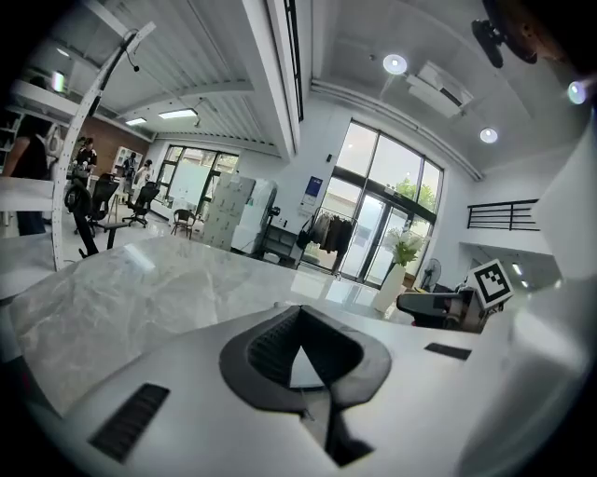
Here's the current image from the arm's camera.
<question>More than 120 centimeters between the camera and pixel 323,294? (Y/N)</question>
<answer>N</answer>
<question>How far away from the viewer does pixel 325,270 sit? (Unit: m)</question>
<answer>I'd estimate 3.671 meters.</answer>
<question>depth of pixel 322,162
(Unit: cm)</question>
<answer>I'd estimate 322.6 centimeters.</answer>
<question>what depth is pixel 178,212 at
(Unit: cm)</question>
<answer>It's 276.7 centimeters away.</answer>
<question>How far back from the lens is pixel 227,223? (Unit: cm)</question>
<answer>Maybe 295.5 centimeters.</answer>
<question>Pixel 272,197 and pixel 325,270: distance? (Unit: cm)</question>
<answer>About 231.4 centimeters.</answer>
